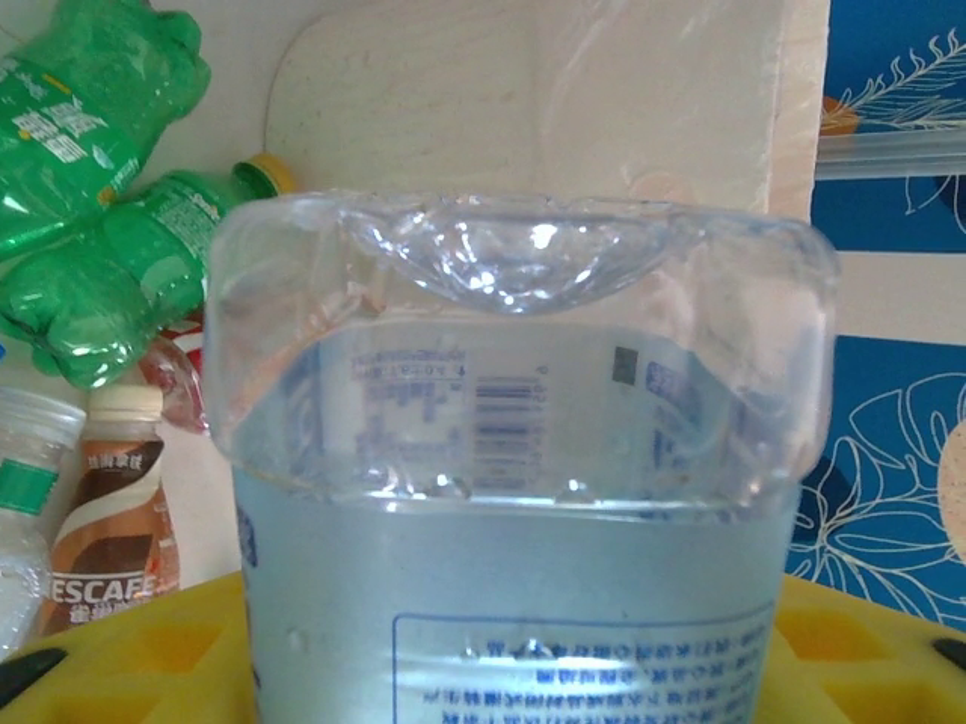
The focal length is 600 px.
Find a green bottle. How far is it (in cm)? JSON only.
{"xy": [92, 297], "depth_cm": 25.4}
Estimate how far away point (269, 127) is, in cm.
37.0
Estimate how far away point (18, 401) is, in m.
0.248
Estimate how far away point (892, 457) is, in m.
0.687
